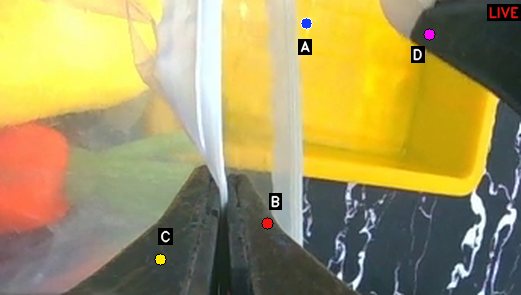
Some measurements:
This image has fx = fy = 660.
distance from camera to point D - 7.5 inches
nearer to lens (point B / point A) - Point B
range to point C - 3.6 inches
